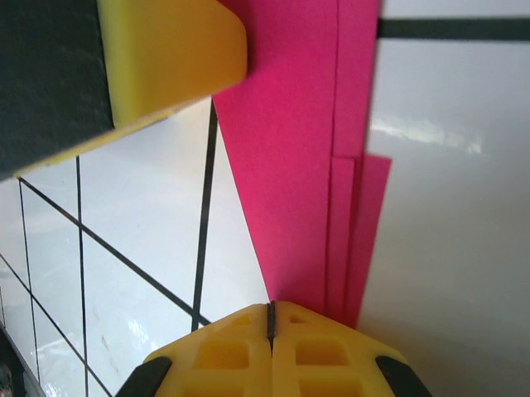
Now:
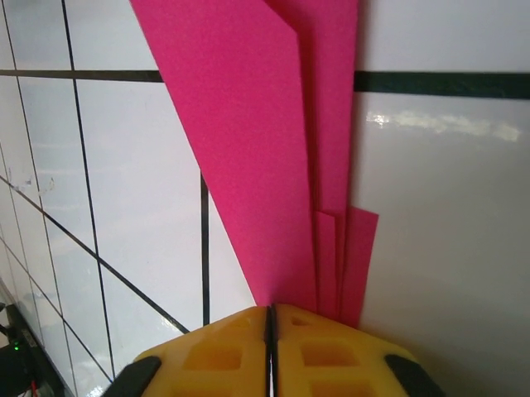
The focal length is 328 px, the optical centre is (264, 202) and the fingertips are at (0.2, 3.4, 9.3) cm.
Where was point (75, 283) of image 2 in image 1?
[51, 256]
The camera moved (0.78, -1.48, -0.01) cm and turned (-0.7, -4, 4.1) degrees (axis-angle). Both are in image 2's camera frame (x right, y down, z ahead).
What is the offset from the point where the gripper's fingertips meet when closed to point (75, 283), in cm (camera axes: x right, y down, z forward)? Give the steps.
Same point in image 1: (51, 256)
Lens distortion: small
Without the rotation = (51, 256) rotated by (0.7, 4, -4.1) degrees = (87, 263)
Disparity in y = 263 - 283 = -20 px
Pixels from centre = 263 - 202 = 61 px
Depth = (focal length * move down - pixels from centre * move ahead) / disparity = (328 * (-1.48) - 61 * (-0.01)) / (-20) = (-485.44 - (-0.61)) / (-20) = -484.83 / (-20) = 24.2 cm
Right of the camera ~ -14.1 cm
Down from the camera ~ 6.1 cm
From the fingertips = (right, down, depth) - fingertips = (-14.1, 6.1, 24.2) - (0.2, 3.4, 9.3) = (-14.3, 2.7, 14.9) cm
If I closed now, would that point be between the fingertips? no
